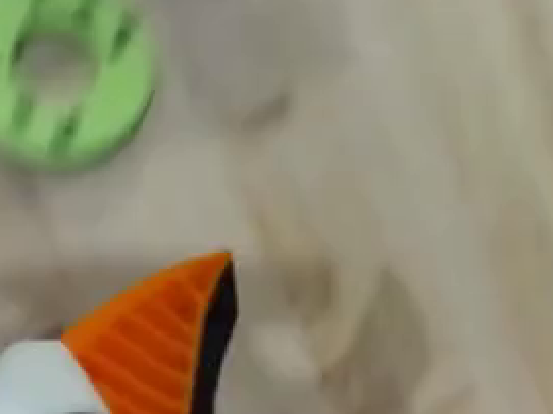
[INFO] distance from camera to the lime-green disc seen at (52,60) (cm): 39
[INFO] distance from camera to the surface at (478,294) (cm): 46
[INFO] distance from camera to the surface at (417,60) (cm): 45
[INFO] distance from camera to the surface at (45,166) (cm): 40
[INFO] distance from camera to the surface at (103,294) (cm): 41
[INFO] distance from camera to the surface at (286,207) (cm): 43
